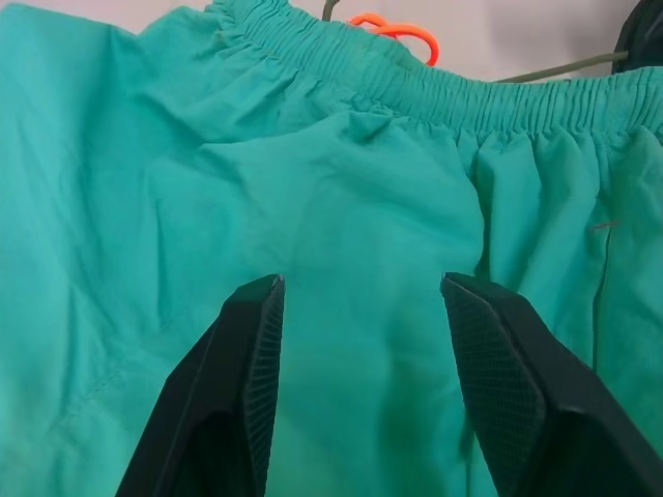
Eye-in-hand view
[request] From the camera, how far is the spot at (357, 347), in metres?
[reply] 0.126 metres.
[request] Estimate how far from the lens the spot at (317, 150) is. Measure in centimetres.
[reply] 15.0 centimetres.
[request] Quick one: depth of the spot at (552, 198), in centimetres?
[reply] 14.4 centimetres.
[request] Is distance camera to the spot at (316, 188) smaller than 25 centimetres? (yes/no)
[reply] Yes.
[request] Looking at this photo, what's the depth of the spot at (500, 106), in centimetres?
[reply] 15.9 centimetres.
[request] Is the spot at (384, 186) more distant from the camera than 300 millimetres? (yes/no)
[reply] No.
